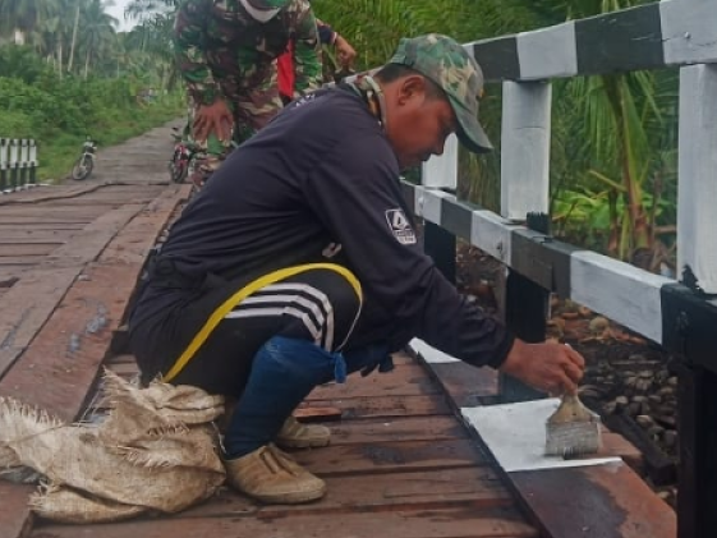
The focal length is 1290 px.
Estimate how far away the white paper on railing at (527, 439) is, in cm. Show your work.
Opposite edges: (461, 410), (621, 459)
Actual span ≈ 41.1 cm
Apparent span = sqrt((621 - 461)^2 + (459 - 410)^2) = 167 px
Distance = focal length * actual span / apparent span = 1290 * 41.1 / 167 = 317.5 cm
